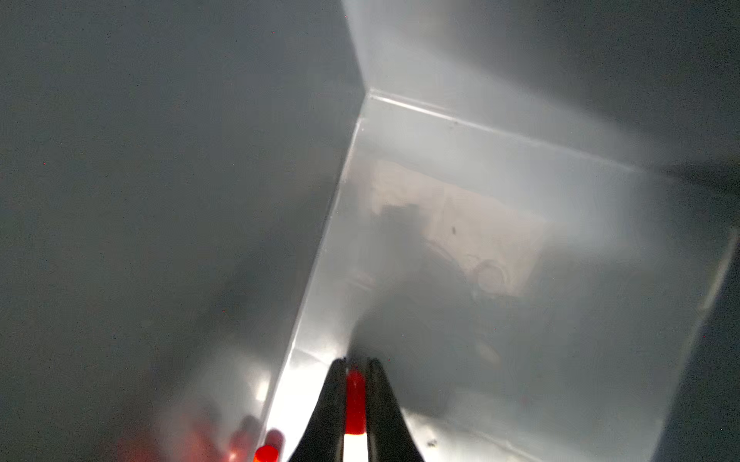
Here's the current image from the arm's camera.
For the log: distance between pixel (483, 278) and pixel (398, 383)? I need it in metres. 0.048m.
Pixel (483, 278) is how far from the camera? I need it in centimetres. 9.3cm.
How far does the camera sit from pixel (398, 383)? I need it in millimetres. 97mm.
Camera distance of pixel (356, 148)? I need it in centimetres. 10.1cm.
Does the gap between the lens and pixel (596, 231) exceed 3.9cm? Yep.
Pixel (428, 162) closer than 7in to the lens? Yep.
